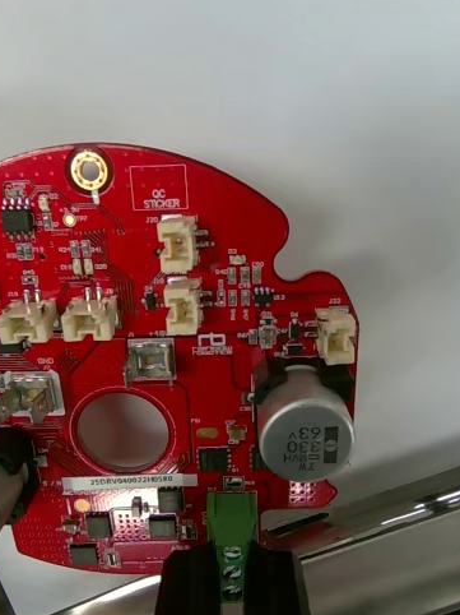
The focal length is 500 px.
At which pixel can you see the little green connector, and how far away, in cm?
(231, 522), 10.8 cm

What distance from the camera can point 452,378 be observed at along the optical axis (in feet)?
0.422

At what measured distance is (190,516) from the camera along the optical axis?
0.381 feet

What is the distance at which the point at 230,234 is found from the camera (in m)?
0.097

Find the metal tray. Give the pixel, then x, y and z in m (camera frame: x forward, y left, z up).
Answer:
[450, 525], at (0.125, -0.057, -0.056)

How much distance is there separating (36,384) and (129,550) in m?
0.048

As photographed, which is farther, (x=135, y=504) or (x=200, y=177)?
(x=135, y=504)

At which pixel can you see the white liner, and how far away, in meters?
(363, 86), 0.106 meters

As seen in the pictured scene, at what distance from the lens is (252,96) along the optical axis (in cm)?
10.5

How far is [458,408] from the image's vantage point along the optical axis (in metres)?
0.131

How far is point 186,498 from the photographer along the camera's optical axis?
0.115 metres

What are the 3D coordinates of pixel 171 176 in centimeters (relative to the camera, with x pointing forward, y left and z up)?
(9.3, 1.1, 2.4)

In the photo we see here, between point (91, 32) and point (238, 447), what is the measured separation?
90 mm

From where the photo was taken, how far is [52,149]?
9.0 centimetres

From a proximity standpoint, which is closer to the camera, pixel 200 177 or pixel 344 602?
pixel 200 177

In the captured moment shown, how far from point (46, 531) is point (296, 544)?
2.49 inches

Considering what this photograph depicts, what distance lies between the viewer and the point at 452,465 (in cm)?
13.6

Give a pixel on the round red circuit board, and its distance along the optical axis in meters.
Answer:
(195, 368), 0.105 meters

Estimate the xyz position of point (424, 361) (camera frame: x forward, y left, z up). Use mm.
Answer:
(126, -50, -14)

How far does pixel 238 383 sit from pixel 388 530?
61mm
